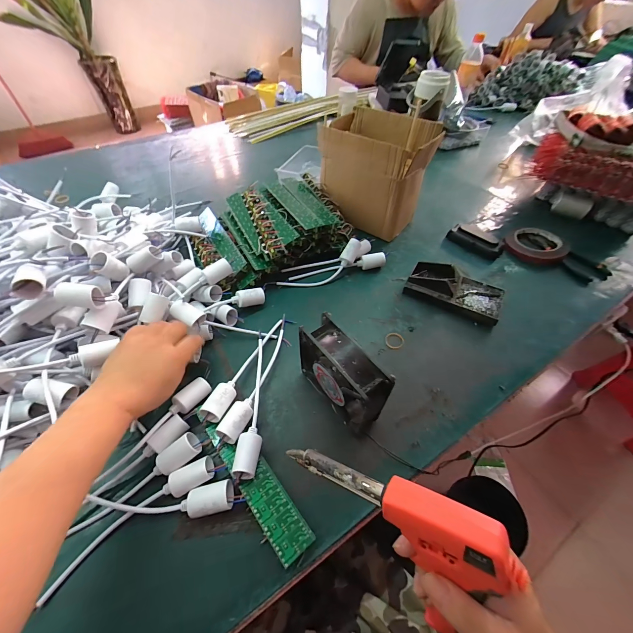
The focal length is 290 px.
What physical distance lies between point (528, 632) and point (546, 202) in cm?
82.9

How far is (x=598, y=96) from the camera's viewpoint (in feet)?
2.836

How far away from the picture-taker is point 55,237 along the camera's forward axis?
38.1cm

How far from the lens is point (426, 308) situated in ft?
1.639

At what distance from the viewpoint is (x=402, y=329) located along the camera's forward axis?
1.572 ft

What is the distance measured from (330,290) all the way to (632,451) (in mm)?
1483

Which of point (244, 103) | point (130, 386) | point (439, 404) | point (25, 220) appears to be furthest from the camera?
point (244, 103)

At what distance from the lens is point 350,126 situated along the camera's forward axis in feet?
2.038

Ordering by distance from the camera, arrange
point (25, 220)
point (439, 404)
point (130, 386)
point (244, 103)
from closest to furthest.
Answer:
point (130, 386) < point (439, 404) < point (25, 220) < point (244, 103)

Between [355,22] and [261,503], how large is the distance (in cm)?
178.5

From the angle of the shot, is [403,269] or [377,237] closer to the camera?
[403,269]

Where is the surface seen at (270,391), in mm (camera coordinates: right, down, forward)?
(-66, 109, 416)

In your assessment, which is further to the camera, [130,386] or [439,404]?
[439,404]

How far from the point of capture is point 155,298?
0.407 meters

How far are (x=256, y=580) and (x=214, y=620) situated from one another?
0.149 ft

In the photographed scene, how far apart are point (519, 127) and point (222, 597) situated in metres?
1.230

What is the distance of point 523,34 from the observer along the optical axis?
1373 mm

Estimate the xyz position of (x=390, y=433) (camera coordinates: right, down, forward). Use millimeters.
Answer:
(99, 156, 384)

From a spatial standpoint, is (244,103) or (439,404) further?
(244,103)

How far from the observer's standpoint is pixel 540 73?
1105mm

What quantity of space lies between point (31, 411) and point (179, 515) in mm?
210

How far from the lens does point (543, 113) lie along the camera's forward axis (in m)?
0.834

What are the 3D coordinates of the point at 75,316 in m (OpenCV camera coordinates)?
(-0.316, 0.000, 0.378)
